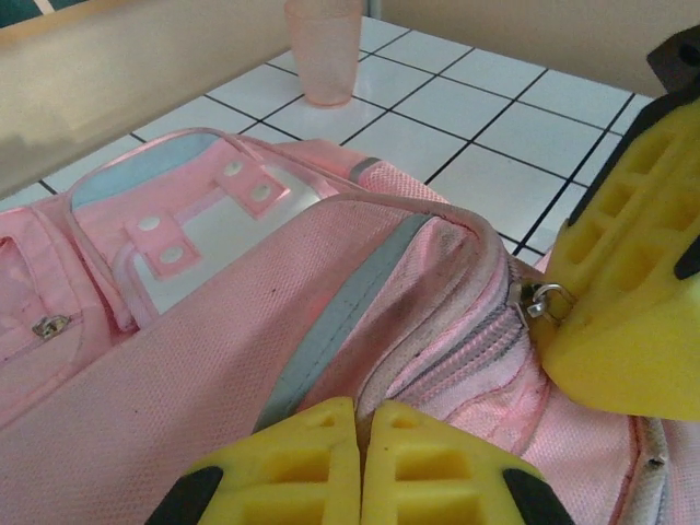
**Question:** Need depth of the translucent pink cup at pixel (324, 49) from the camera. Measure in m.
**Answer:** About 0.425 m.

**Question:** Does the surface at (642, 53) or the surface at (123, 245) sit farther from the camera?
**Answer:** The surface at (642, 53), I'd say.

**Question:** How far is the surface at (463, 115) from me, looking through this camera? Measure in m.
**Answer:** About 0.463 m from the camera.

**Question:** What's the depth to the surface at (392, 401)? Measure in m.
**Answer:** 0.088 m.

